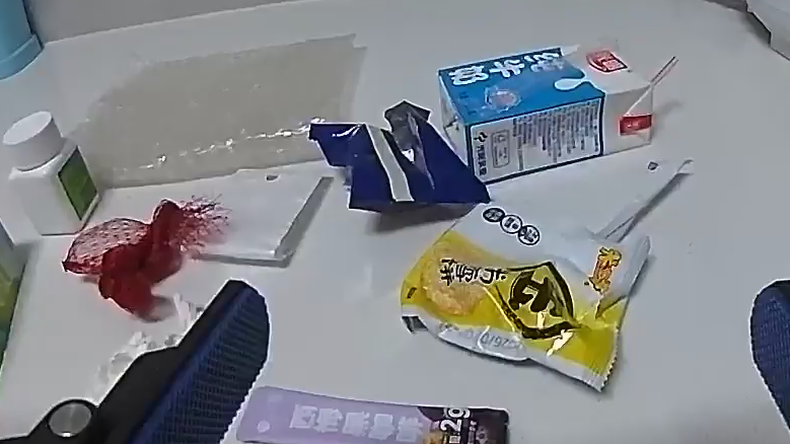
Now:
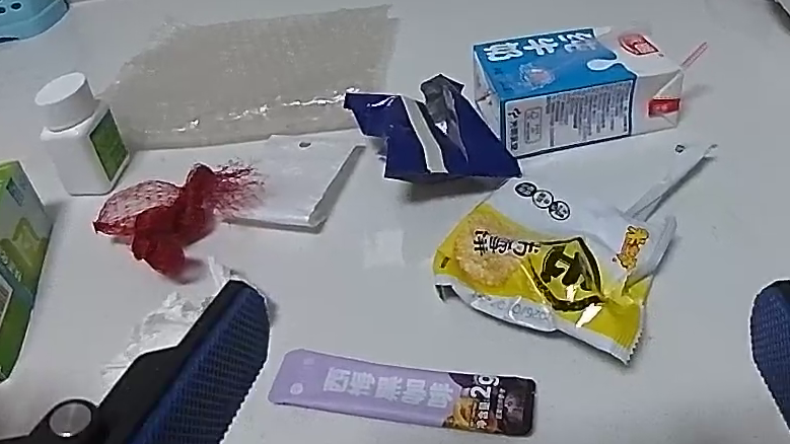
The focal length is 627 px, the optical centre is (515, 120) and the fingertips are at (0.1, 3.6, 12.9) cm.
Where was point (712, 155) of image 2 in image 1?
[686, 171]
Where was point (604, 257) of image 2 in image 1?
[576, 281]
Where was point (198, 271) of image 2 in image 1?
[165, 308]
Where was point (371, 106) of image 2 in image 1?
[336, 136]
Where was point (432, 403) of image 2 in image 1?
[401, 438]
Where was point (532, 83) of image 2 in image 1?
[498, 106]
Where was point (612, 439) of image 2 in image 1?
out of view
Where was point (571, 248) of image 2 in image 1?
[540, 274]
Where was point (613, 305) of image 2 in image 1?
[585, 330]
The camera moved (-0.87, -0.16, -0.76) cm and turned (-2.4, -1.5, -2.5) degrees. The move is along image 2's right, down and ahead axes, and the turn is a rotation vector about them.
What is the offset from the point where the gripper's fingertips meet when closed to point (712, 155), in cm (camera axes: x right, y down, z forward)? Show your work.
In image 1: (686, 171)
Lens distortion: too large to triangulate
Depth ≈ 33.8 cm
Right of the camera ≈ 11.0 cm
Down from the camera ≈ 2.0 cm
Offset = (right, down, depth) - fingertips = (11.0, 2.0, 33.8) - (0.1, 3.6, 12.9) = (10.9, -1.6, 20.9) cm
Between the fingers? no
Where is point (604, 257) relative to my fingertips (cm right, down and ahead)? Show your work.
In image 1: (576, 281)
Lens distortion: small
With the camera's turn undone = (576, 281) rotated by (2.4, 1.5, 2.5) degrees = (585, 257)
Parallax in x = 585 - 604 = -19 px
Pixels from centre = 585 - 515 = 70 px
Depth = (focal length × move right - pixels from centre × move ahead) / parallax = (627 × (-0.87) - 70 × (-0.76)) / (-19) = (-545.49 - (-53.2)) / (-19) = -492.29 / (-19) = 25.9 cm
Right of the camera ≈ 3.8 cm
Down from the camera ≈ 5.8 cm
Offset = (right, down, depth) - fingertips = (3.8, 5.8, 25.9) - (0.1, 3.6, 12.9) = (3.7, 2.2, 13.0) cm
Between the fingers? no
